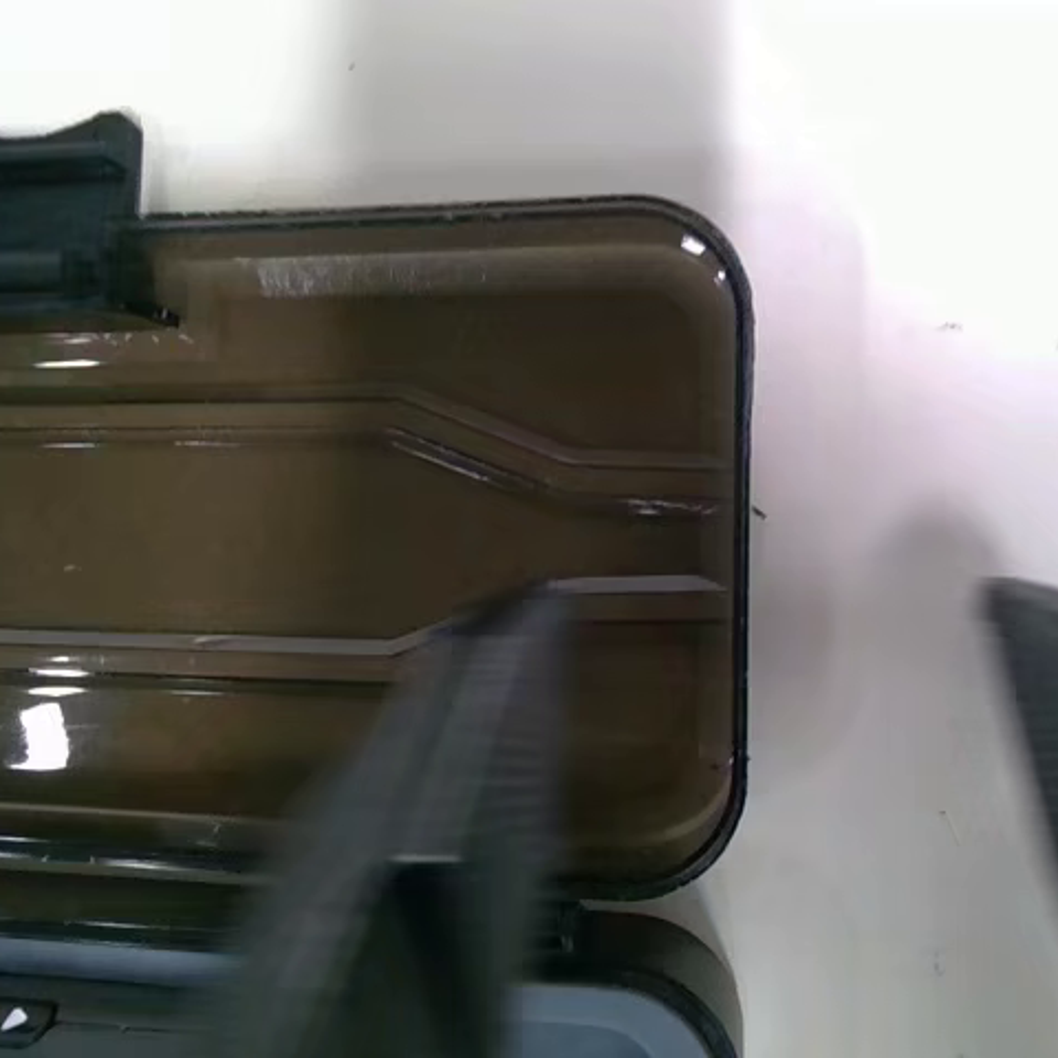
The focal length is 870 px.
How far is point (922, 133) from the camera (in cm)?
11.4
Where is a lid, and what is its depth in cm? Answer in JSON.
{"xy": [402, 417], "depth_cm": 11.5}
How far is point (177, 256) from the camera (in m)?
0.12
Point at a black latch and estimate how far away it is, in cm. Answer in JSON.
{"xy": [49, 203], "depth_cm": 11.7}
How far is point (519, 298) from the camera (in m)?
0.11
